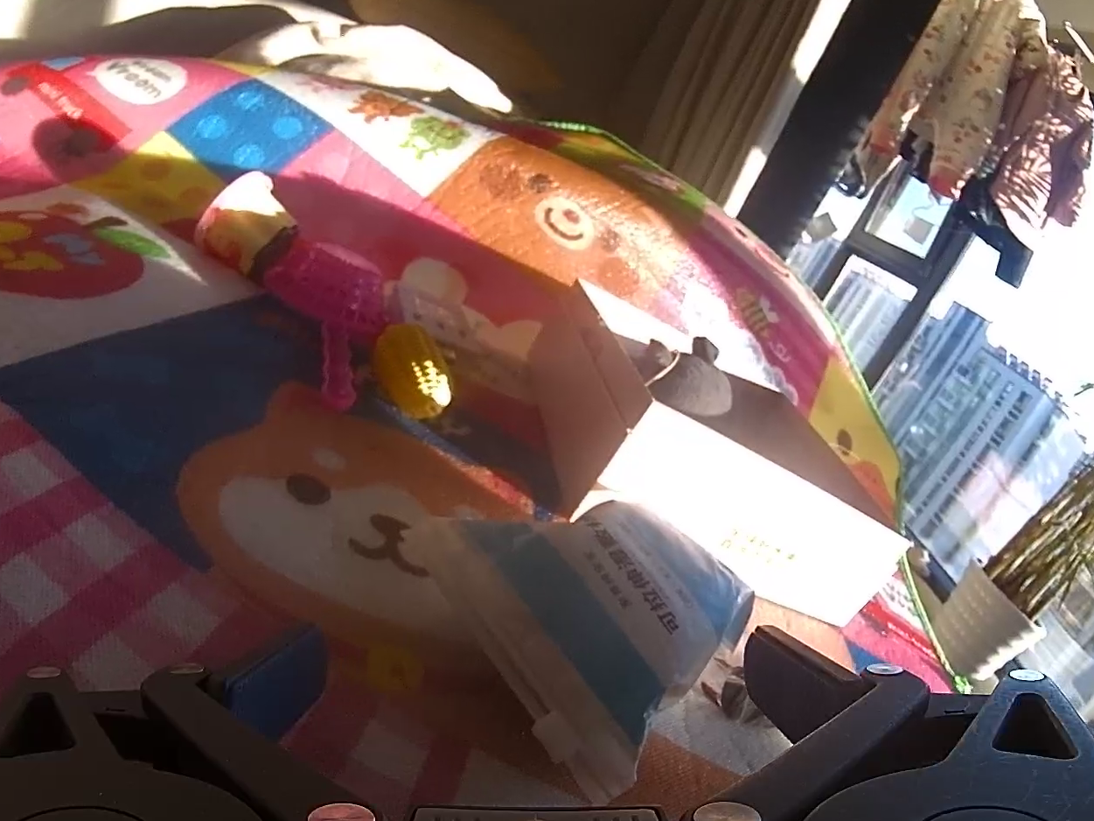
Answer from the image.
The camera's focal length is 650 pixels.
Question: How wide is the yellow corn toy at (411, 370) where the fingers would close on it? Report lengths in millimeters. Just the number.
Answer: 34

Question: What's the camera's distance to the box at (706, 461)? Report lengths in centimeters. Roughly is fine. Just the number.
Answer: 28

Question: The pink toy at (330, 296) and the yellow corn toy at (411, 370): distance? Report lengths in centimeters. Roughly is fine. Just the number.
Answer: 8

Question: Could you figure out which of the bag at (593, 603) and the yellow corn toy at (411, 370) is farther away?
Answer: yellow corn toy

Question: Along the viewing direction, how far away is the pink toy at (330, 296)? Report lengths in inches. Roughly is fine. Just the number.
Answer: 13

